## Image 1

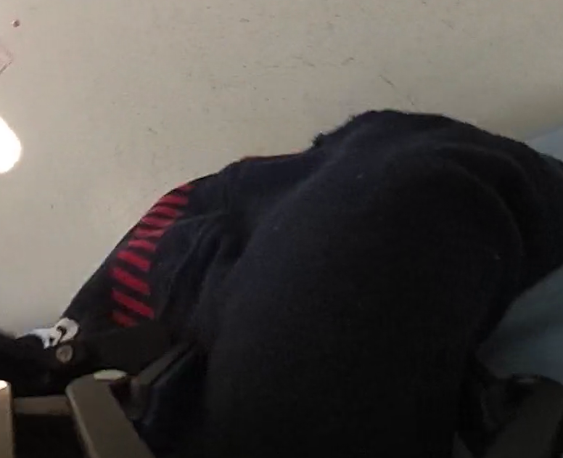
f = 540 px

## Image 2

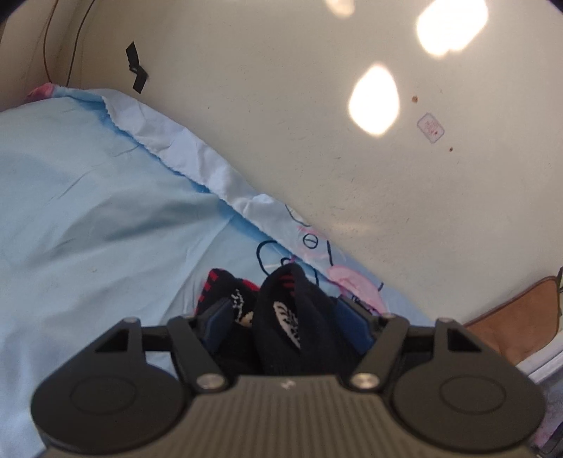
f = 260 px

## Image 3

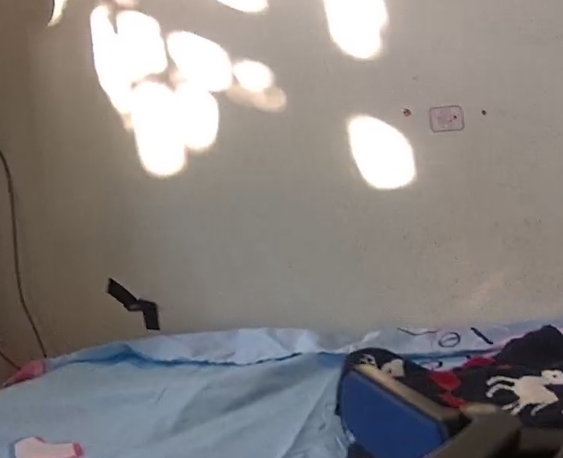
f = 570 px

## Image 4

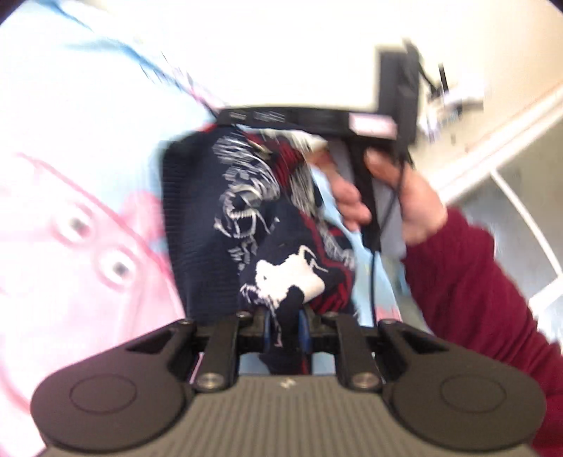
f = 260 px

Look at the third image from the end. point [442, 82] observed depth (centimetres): 22.3
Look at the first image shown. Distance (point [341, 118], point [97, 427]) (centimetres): 26.0
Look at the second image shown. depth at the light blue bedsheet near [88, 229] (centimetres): 14.6
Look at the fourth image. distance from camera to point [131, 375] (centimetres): 5.5
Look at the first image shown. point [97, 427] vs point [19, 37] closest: point [97, 427]
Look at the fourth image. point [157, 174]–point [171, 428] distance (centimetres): 21.3
